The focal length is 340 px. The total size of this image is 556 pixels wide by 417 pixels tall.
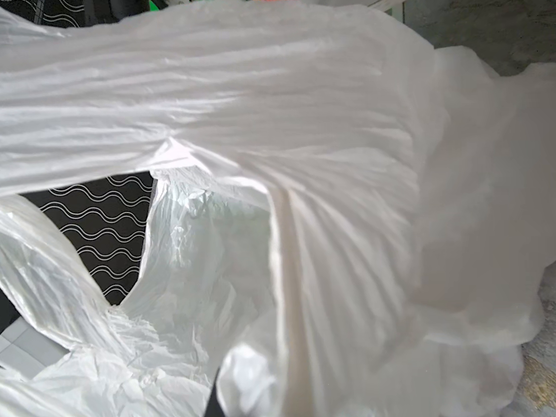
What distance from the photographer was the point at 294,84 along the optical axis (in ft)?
0.297

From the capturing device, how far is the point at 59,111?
0.267 ft

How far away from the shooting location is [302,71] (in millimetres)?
93

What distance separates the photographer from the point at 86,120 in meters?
0.084

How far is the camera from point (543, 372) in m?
0.273

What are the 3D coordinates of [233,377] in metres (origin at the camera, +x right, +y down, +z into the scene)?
(-0.012, 0.039, 0.084)

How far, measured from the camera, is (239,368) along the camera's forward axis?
0.259 feet

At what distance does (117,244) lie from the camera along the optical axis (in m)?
0.754

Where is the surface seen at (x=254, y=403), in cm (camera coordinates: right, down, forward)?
(-0.6, 4.1, 7.7)

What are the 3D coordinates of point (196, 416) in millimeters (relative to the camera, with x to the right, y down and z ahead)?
(-52, 120, 209)

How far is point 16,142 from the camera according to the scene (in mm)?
79

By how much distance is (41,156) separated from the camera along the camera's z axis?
0.082m
